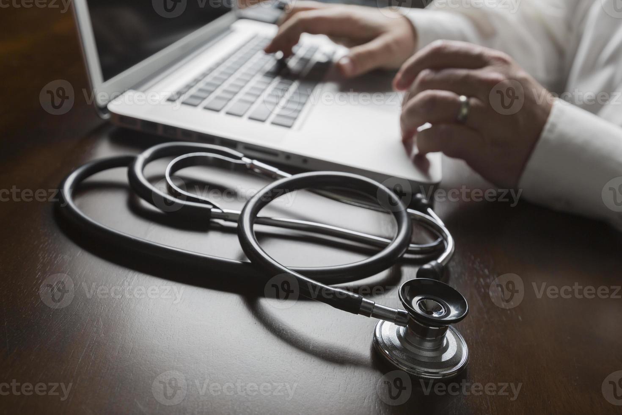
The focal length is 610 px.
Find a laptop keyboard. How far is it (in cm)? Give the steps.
Position in the image: (258, 83)
Endpoints: (169, 97), (329, 67)
Apparent size = sqrt((329 - 169)^2 + (97 - 67)^2) = 163 px
Physical size: about 15.3 cm
Distance from the camera = focal length * physical size / apparent size = 610 * 15.3 / 163 = 57.3 cm
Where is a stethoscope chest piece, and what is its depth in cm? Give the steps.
Position in the image: (426, 331)
Endpoints: (417, 376), (435, 280)
Apparent size = sqrt((435 - 417)^2 + (376 - 280)^2) = 98 px
Physical size: about 5.3 cm
Distance from the camera = focal length * physical size / apparent size = 610 * 5.3 / 98 = 33.0 cm
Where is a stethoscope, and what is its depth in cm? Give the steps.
Position in the image: (395, 328)
Endpoints: (87, 164), (466, 310)
Apparent size = sqrt((466 - 87)^2 + (310 - 164)^2) = 406 px
Physical size: about 24.5 cm
Distance from the camera = focal length * physical size / apparent size = 610 * 24.5 / 406 = 36.8 cm
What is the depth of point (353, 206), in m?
0.444
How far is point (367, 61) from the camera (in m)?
0.643
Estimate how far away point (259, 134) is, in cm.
48.6
